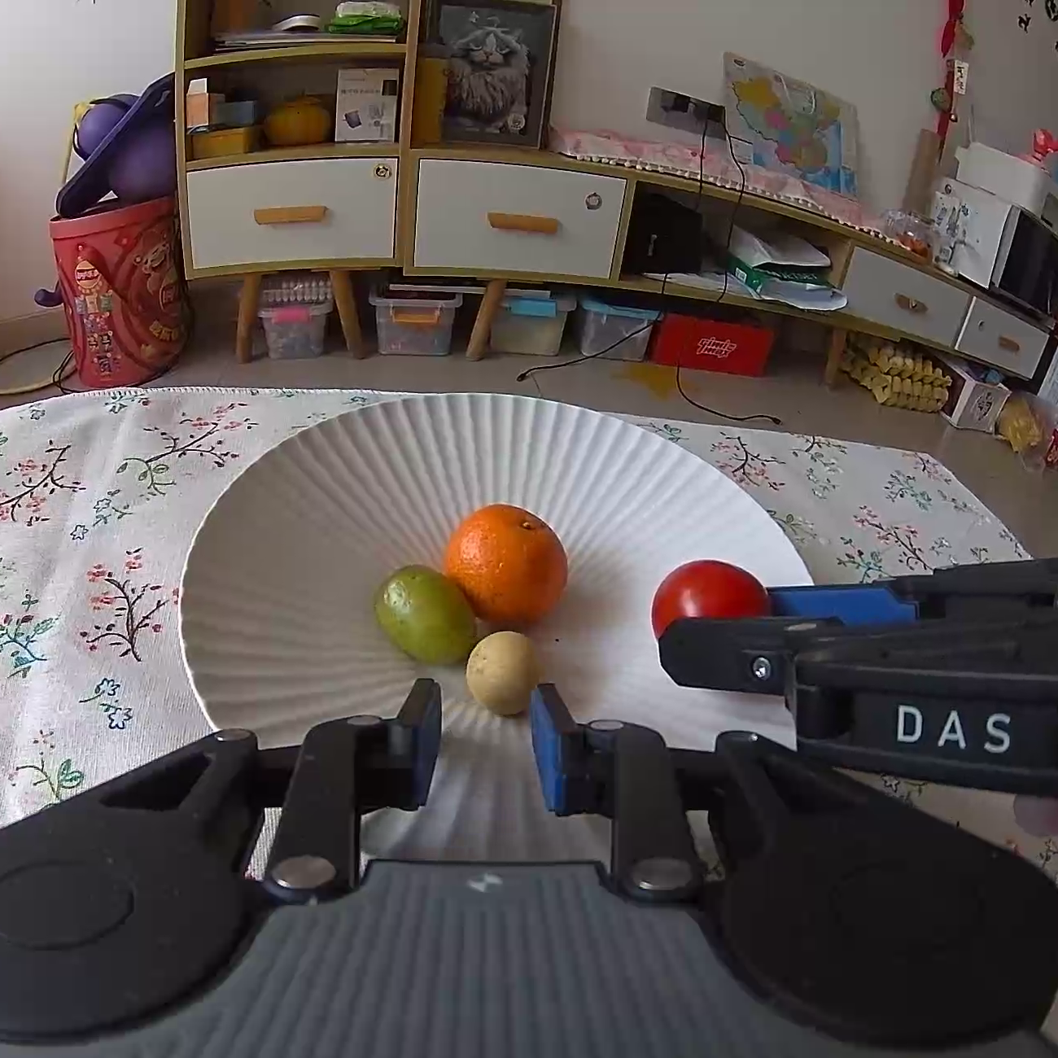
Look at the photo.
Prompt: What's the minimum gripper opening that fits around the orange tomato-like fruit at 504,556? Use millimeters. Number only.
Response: 37

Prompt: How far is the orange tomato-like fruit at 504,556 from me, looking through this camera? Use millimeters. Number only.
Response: 200

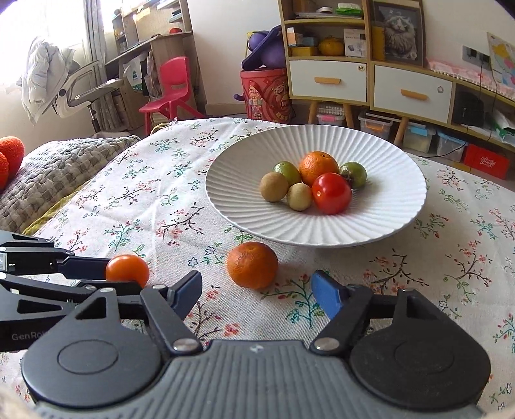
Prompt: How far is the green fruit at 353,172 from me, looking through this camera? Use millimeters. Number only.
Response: 214

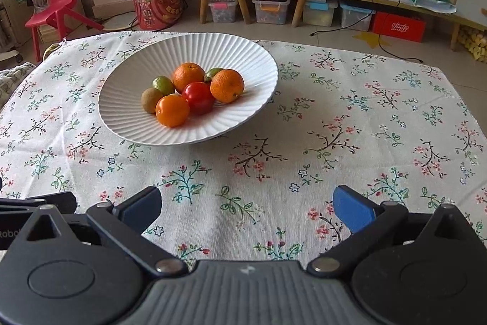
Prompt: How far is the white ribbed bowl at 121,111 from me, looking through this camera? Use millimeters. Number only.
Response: 276

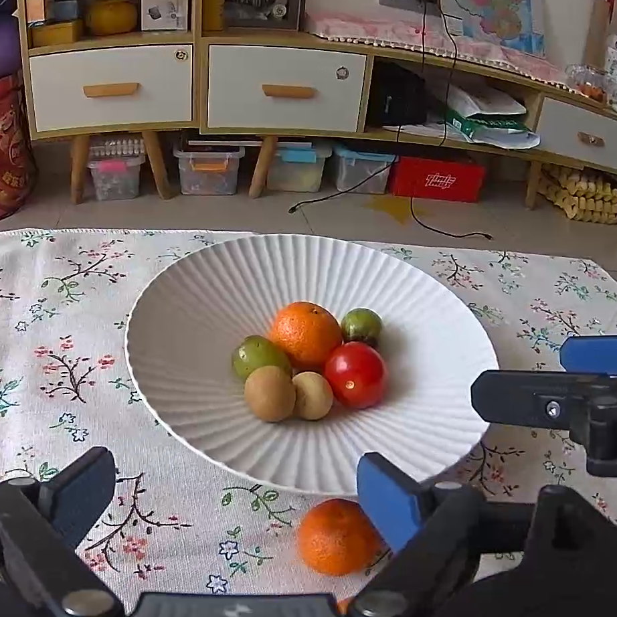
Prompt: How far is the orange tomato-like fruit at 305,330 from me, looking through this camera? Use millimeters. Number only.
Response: 284

